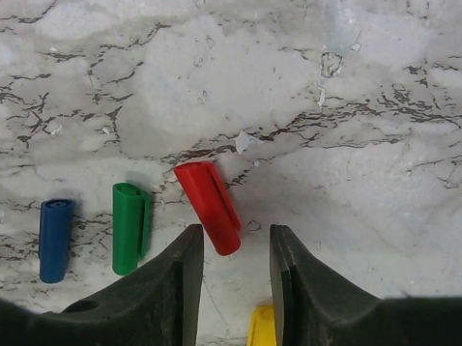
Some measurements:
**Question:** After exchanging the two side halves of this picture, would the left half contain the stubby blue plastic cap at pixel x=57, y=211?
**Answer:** No.

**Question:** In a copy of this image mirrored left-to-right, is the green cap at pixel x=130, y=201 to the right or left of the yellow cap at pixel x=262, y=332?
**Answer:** Right.

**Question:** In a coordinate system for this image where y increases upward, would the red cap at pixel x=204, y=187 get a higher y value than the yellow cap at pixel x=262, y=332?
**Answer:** Yes.

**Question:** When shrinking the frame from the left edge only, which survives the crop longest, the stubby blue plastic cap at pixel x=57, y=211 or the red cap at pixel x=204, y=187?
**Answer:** The red cap.

